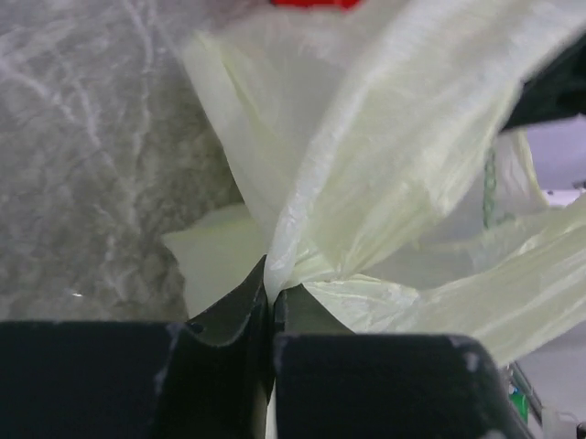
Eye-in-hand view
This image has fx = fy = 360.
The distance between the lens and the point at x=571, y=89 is twenty-three centimetres.
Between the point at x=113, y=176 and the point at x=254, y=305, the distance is twenty-one centimetres.
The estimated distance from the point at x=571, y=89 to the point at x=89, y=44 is thirty-four centimetres.
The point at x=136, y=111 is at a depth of twenty-eight centimetres.
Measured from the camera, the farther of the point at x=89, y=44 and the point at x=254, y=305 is the point at x=89, y=44.
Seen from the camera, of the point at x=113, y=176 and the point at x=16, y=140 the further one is the point at x=113, y=176.
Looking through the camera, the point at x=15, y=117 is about twenty-two centimetres away.
